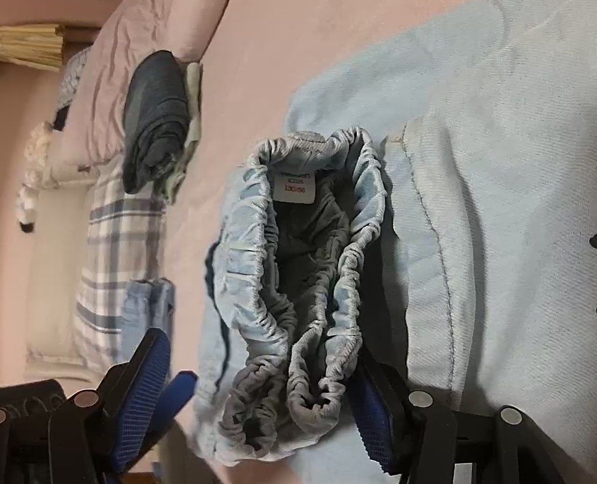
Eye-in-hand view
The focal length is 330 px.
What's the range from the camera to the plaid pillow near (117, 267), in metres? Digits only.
0.699

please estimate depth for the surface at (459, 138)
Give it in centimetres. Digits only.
10.2

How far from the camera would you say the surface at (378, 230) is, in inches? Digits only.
4.5

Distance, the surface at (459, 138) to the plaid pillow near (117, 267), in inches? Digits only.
30.4

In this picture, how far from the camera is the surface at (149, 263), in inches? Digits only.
28.3

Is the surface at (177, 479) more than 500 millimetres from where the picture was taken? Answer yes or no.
Yes.

